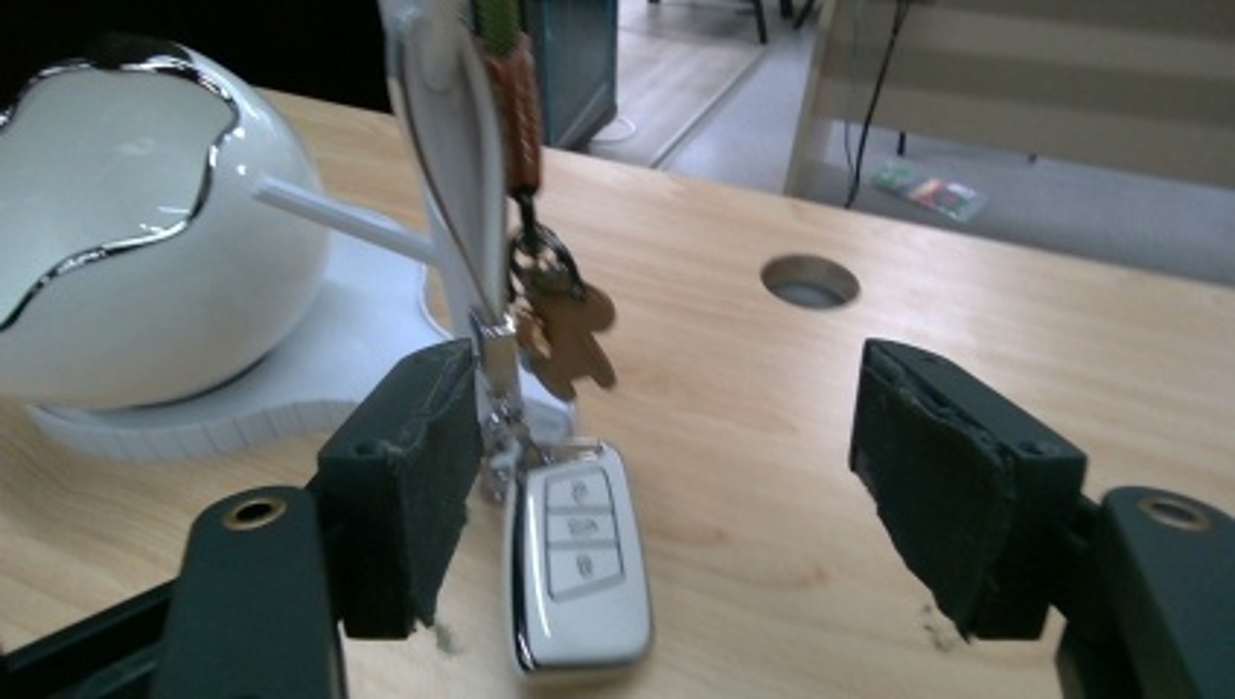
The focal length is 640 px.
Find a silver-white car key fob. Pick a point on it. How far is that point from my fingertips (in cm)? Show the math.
Where the fingertips would meet: at (666, 385), depth ≈ 11.2 cm
Silver-white car key fob: at (578, 578), depth ≈ 17.0 cm
Forward = object depth - fingertip depth = 17.0 - 11.2 = 5.8 cm
Right of the fingertips ≈ -1.9 cm
Down from the fingertips ≈ 5.5 cm
Total distance = √(forward² + right² + down²) = √(5.8² + (-1.9)² + 5.5²) = 8.2 cm
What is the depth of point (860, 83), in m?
1.32
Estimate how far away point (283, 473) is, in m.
0.23
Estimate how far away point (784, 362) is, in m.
0.28
